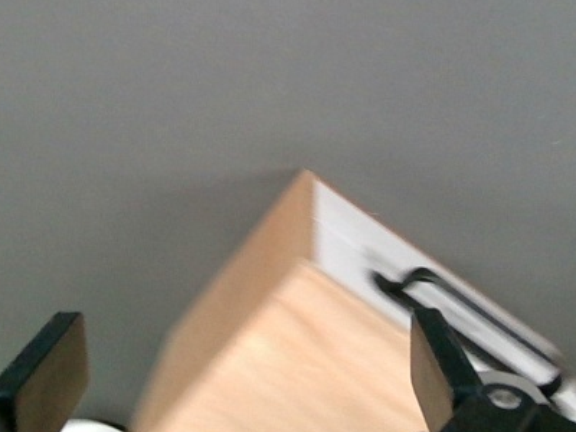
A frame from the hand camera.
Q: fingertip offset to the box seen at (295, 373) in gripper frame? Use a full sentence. The end effector reaches the box seen at (295, 373) with its fingertips after moving 1.7 cm to the right, 12.7 cm down and 22.1 cm forward.
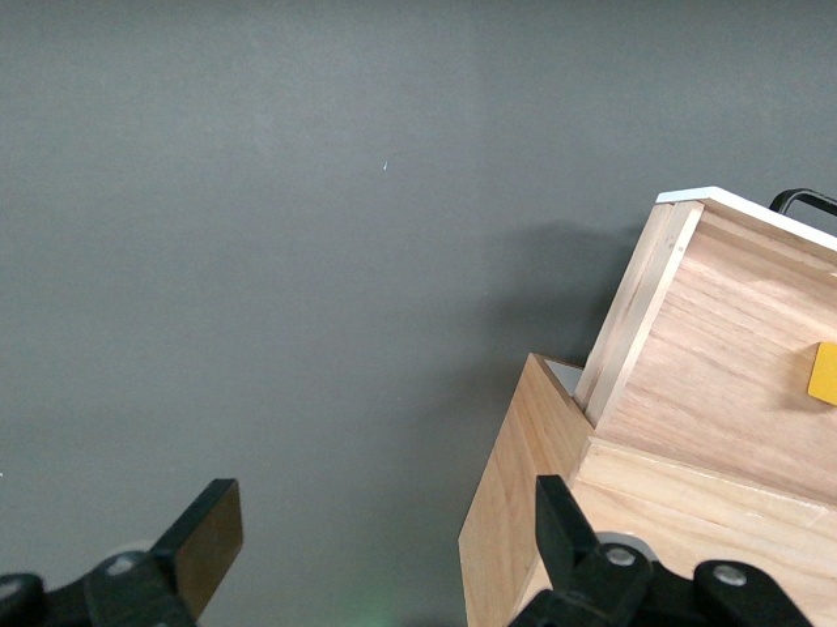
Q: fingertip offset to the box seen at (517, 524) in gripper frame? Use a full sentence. The end effector reaches the box seen at (517, 524) with its fingertips after moving 9.4 cm to the right, 14.5 cm down and 27.2 cm forward.
